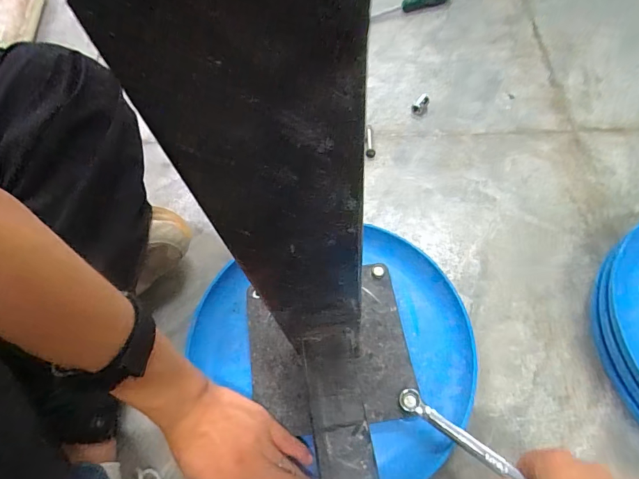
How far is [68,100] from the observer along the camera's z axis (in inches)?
14.91

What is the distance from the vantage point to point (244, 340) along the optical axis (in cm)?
44.3

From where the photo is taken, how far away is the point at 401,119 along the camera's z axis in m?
0.60

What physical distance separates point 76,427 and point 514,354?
427 millimetres

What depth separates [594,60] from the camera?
24.65 inches

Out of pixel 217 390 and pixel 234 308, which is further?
pixel 234 308

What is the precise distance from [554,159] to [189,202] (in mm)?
514

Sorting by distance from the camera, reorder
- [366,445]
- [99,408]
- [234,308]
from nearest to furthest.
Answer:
[366,445]
[99,408]
[234,308]

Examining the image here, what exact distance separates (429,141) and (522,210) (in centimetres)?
16.3

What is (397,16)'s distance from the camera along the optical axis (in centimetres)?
73.5

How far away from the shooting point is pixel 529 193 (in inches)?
20.19

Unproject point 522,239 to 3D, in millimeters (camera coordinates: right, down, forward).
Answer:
(250, 0, 480)

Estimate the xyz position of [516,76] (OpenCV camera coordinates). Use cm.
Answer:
(31.7, -26.3, 62.5)

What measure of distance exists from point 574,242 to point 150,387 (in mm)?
487

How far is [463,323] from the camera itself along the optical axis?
418mm

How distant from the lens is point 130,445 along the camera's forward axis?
0.39 metres

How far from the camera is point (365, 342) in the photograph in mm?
397

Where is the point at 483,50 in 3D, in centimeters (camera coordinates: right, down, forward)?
(28.1, -32.4, 66.6)

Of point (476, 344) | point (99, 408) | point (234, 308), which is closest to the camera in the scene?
point (99, 408)

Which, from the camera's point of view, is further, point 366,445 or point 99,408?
point 99,408

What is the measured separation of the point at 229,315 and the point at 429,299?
9.05 inches

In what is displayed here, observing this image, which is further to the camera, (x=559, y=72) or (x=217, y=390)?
(x=559, y=72)

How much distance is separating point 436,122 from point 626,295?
1.097 feet
